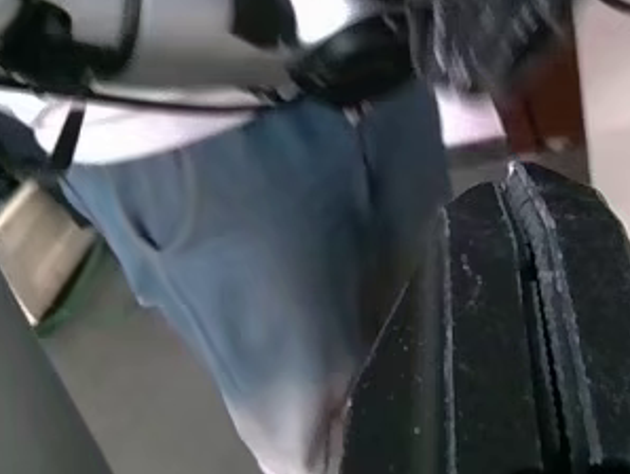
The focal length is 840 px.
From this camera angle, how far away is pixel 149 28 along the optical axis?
0.318 meters

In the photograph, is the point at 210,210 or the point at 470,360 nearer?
the point at 470,360

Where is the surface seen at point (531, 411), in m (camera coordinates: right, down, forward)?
(0.016, 0.013, 0.063)

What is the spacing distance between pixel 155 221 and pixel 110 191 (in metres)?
0.039

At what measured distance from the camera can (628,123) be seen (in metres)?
0.485

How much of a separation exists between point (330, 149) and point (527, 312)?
24.58 inches

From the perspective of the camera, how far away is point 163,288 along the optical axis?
70.7 centimetres

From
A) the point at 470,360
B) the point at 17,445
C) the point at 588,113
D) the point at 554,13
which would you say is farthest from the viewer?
the point at 588,113

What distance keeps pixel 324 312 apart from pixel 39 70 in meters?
0.470

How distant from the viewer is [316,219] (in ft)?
2.317

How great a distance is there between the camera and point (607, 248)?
0.241 feet

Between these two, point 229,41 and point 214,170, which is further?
point 214,170

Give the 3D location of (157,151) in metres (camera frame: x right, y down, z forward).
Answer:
(-0.112, -0.063, 0.623)

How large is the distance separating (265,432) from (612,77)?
0.481 m

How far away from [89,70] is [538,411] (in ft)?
0.937

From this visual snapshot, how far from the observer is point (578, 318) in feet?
0.220

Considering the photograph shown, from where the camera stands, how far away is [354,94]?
0.369 meters

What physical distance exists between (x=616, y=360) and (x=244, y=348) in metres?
0.694

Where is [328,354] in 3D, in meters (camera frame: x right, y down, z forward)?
(0.015, 0.105, 0.783)

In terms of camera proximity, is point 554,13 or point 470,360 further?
point 554,13

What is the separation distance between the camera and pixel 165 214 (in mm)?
653

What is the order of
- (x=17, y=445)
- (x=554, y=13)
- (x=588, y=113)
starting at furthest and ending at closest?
(x=588, y=113) > (x=17, y=445) > (x=554, y=13)

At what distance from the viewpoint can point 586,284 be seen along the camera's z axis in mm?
70
